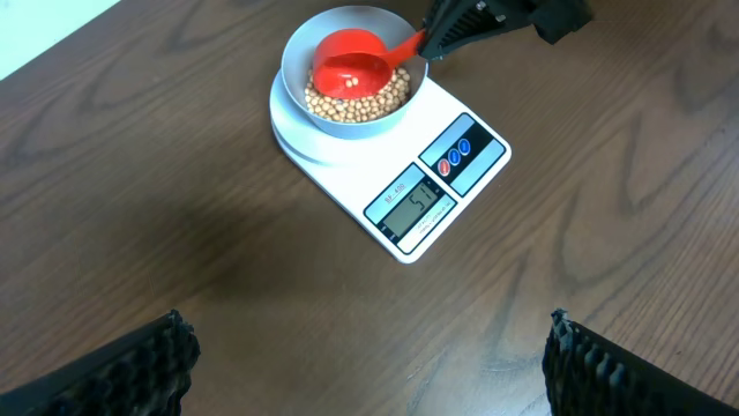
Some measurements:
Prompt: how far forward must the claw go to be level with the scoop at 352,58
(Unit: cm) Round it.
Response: 24 centimeters ahead.

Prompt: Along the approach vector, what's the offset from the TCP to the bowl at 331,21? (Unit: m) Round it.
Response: 0.30 meters more.

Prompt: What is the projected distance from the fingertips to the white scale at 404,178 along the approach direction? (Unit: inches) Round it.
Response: Estimated 10 inches.

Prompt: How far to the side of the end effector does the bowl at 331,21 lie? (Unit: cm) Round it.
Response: 3 centimeters to the left, approximately.

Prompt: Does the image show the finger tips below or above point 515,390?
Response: In the image, the finger tips are above point 515,390.

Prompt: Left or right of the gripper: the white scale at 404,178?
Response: Right, that's it.

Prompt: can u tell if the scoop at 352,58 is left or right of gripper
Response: The answer is left.

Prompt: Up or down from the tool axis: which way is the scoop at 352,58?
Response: In the gripper's frame, the vertical direction toward the scoop at 352,58 is up.

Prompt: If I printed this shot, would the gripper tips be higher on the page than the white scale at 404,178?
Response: No.

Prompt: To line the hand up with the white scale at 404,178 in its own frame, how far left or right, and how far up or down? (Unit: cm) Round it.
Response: Shift 3 centimeters to the right and 5 centimeters down.

